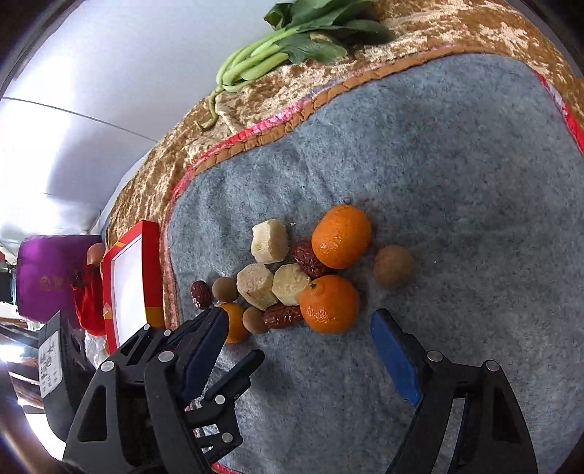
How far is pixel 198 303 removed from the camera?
7.62 inches

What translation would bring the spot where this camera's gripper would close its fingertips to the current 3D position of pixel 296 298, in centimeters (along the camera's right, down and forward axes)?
(-0.2, -0.6, 1.2)

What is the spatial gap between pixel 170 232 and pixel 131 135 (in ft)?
0.793

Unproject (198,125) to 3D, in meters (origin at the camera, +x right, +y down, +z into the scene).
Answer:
(-0.129, -0.162, 0.239)

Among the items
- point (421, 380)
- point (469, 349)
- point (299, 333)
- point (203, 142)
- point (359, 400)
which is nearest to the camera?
point (421, 380)

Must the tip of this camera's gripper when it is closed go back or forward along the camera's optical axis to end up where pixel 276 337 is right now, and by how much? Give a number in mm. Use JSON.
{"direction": "forward", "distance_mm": 31}

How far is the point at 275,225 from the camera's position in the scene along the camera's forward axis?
0.490 feet

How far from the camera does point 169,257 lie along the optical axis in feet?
0.739

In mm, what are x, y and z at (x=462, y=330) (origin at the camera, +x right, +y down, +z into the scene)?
(87, 43, 90)

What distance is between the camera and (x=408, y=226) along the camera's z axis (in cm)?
11.5

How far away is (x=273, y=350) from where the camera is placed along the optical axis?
0.158 m

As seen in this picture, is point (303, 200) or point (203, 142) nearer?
point (303, 200)

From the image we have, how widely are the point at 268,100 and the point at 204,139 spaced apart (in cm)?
8.7

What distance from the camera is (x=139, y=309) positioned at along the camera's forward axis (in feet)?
0.931

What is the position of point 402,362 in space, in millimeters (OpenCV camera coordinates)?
(41, 44, 74)

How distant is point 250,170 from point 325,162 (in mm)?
65

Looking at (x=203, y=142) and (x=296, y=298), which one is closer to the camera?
(x=296, y=298)

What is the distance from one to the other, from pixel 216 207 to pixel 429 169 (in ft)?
0.555

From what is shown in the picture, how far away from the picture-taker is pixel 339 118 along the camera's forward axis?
0.124 m

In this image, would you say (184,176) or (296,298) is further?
(184,176)

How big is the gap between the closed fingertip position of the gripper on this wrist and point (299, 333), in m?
0.029

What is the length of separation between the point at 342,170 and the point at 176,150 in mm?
251

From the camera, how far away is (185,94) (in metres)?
0.230

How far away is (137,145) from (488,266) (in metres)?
0.500

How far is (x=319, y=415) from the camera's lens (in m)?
0.123

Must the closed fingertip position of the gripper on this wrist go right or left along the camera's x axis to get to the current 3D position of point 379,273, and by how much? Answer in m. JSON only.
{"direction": "right", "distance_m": 0.040}

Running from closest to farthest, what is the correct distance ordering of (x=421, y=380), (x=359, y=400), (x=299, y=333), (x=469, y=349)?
(x=421, y=380)
(x=469, y=349)
(x=359, y=400)
(x=299, y=333)
